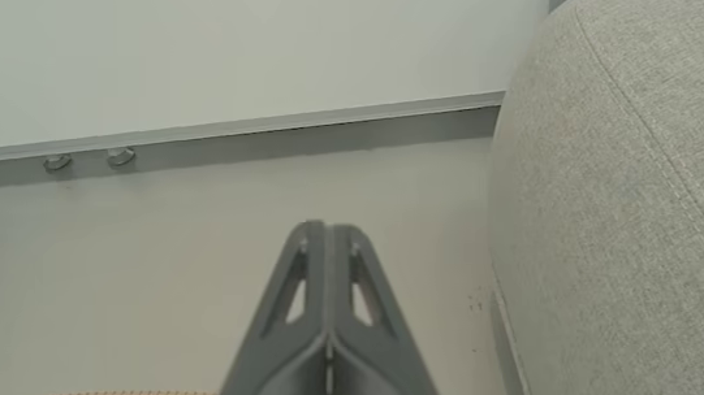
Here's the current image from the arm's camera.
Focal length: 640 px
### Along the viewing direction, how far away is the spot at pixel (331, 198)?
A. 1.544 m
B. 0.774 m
B

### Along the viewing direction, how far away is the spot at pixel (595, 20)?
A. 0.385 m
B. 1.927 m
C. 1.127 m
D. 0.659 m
A

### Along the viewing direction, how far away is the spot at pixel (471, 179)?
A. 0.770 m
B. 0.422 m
A

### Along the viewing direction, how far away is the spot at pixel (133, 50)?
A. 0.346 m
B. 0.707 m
B

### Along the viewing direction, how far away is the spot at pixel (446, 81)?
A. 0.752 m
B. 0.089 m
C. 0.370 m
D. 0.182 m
A

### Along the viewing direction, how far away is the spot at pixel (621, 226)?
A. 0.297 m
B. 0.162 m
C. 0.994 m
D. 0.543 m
A

